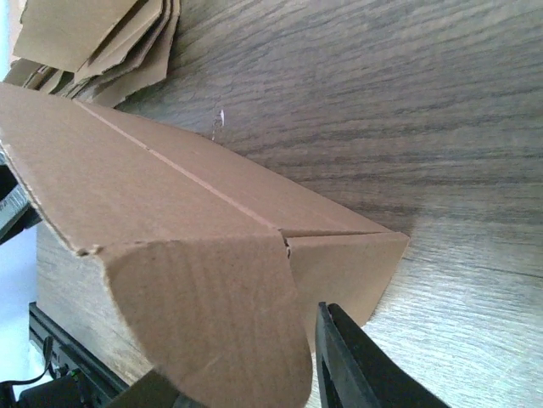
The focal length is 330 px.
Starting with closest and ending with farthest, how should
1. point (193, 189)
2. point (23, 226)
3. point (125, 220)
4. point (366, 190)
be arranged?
point (125, 220) < point (193, 189) < point (366, 190) < point (23, 226)

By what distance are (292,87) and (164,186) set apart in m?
0.132

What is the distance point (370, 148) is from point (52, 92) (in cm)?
47.2

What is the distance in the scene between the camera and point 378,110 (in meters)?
0.163

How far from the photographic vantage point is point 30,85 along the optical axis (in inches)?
18.17

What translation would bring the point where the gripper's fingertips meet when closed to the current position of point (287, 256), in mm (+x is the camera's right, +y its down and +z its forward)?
(2, -22, -17)

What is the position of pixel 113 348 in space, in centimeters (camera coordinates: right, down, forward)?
(-17.9, 16.4, 37.4)

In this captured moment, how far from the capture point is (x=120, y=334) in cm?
36.0

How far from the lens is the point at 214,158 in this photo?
6.84 inches

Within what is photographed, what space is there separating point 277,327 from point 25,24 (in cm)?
36.1

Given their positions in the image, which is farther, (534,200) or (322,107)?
(322,107)

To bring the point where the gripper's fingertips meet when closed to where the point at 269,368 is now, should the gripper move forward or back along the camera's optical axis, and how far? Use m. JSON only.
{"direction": "back", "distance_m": 0.025}

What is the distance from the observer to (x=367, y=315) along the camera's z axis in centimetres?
16.1

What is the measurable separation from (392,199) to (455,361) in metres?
0.075

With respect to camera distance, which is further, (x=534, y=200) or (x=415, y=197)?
(x=415, y=197)

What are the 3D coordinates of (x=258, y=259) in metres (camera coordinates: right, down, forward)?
(-0.002, 0.012, 0.071)

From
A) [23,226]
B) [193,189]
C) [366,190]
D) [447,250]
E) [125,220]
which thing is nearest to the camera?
[125,220]

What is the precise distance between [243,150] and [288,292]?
0.540ft

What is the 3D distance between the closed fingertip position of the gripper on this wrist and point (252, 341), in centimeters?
2.9

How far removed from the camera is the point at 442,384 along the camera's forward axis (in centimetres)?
14.5

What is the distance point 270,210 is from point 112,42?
315mm

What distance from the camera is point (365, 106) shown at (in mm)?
168

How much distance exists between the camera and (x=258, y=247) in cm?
7.2

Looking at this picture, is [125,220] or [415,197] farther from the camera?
[415,197]

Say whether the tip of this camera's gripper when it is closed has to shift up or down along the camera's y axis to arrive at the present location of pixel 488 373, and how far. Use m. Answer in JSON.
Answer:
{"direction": "down", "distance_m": 0.035}

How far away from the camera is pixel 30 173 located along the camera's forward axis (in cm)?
7.3

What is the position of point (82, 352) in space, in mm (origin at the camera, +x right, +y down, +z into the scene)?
(-250, 198, 437)
